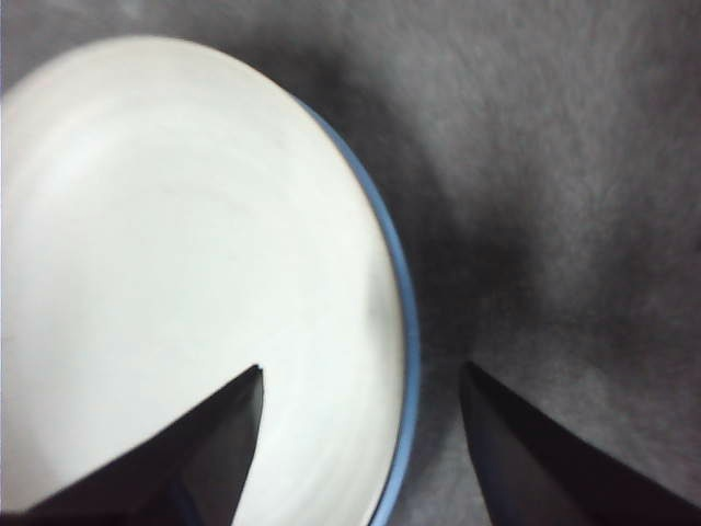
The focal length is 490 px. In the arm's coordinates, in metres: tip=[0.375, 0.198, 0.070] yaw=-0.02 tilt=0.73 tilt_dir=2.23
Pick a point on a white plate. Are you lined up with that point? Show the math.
White plate: pixel (187, 264)
Spot straight below the gripper: (391, 377)
Offset right in the picture ≈ -0.087 m
Offset up in the picture ≈ 0.038 m
Picture right, in the arm's axes = (cos(yaw), sin(yaw)) = (cos(-0.02), sin(-0.02)) = (1.000, -0.020)
Picture up, in the arm's axes = (-sin(yaw), cos(yaw)) = (0.020, 1.000)
Move = offset right × picture right + offset up × picture up = -0.087 × (1.000, -0.020) + 0.038 × (0.020, 1.000) = (-0.086, 0.040) m
Target = tip + move = (0.375, 0.198) + (-0.086, 0.040) = (0.289, 0.238) m
Length of the move = √((-0.086)² + 0.040²) = 0.095 m
Lined up (within 0.02 m)? 0.095 ≥ 0.02, so no
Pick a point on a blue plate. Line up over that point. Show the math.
Blue plate: pixel (408, 330)
Spot straight below the gripper: (391, 377)
Offset right in the picture ≈ 0.007 m
Offset up in the picture ≈ 0.013 m
Picture right, in the arm's axes = (cos(yaw), sin(yaw)) = (cos(-0.02), sin(-0.02)) = (1.000, -0.020)
Picture up, in the arm's axes = (-sin(yaw), cos(yaw)) = (0.020, 1.000)
Move = offset right × picture right + offset up × picture up = 0.007 × (1.000, -0.020) + 0.013 × (0.020, 1.000) = (0.007, 0.013) m
Target = tip + move = (0.375, 0.198) + (0.007, 0.013) = (0.382, 0.211) m
Length of the move = √(0.007² + 0.013²) = 0.015 m
Lined up before the move (within 0.02 m)? 0.015 < 0.02, so yes
